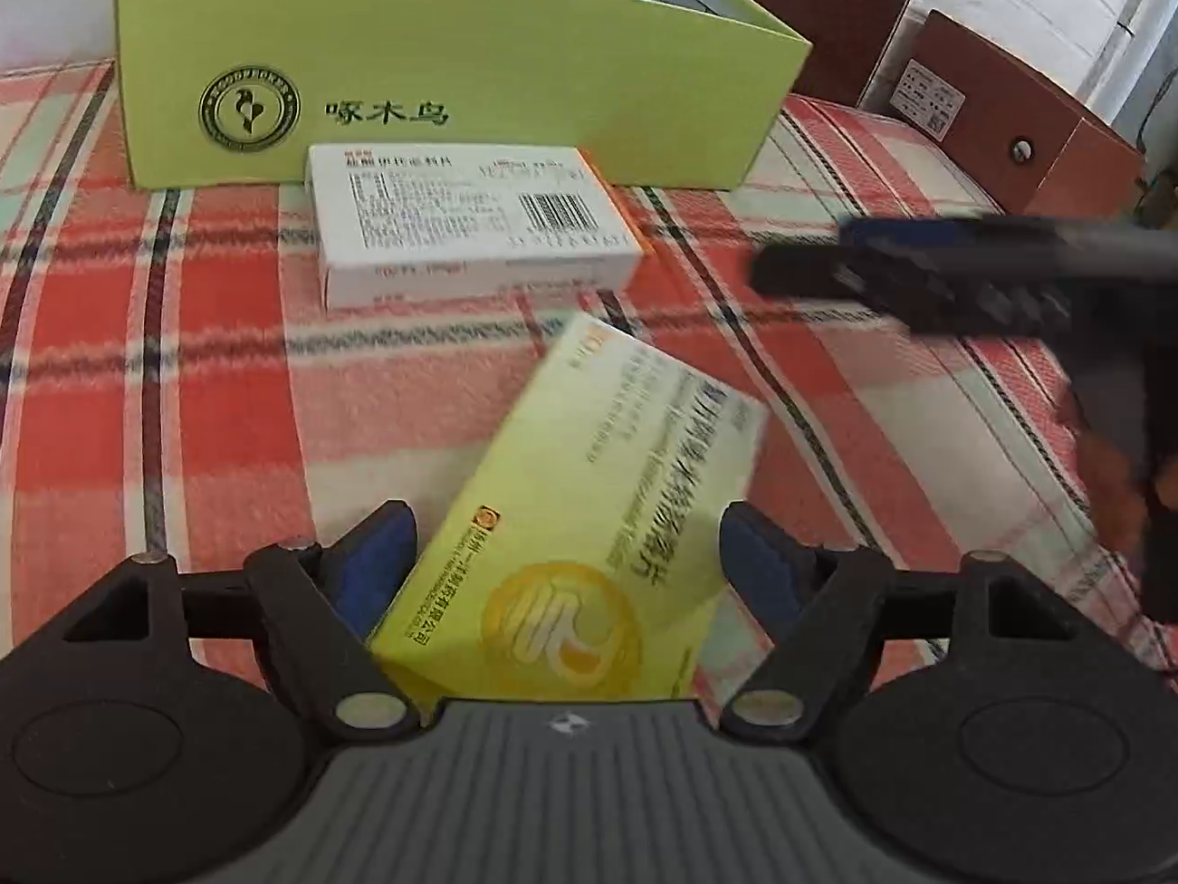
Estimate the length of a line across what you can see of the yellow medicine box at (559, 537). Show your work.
True span ≈ 6.3 cm
Edge pixels: (462, 487), (714, 617)
Span in the image = sqrt((714 - 462)^2 + (617 - 487)^2) = 284 px
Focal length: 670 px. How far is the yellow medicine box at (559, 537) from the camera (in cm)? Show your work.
Distance from the camera = focal length * true span / span in the image = 670 * 6.3 / 284 = 14.9 cm
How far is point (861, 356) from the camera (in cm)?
27.3
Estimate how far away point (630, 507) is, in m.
0.15
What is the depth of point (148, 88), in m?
0.18
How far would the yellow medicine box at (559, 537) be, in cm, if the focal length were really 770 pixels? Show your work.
Distance from the camera = focal length * true span / span in the image = 770 * 6.3 / 284 = 17.1 cm
